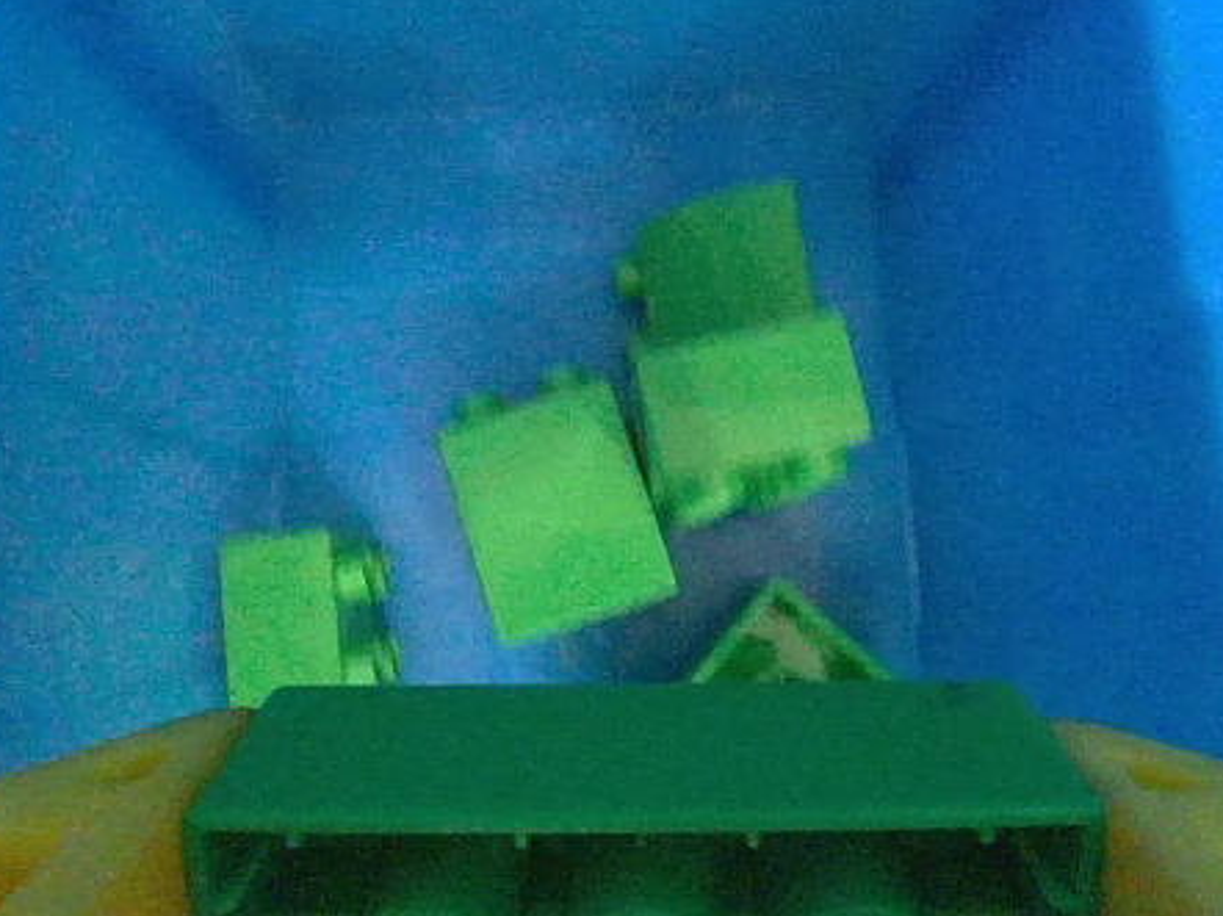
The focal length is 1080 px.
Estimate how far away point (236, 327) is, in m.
0.198
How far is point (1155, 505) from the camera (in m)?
0.125
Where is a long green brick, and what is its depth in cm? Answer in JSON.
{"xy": [643, 759], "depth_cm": 7.5}
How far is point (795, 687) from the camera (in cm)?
8.4
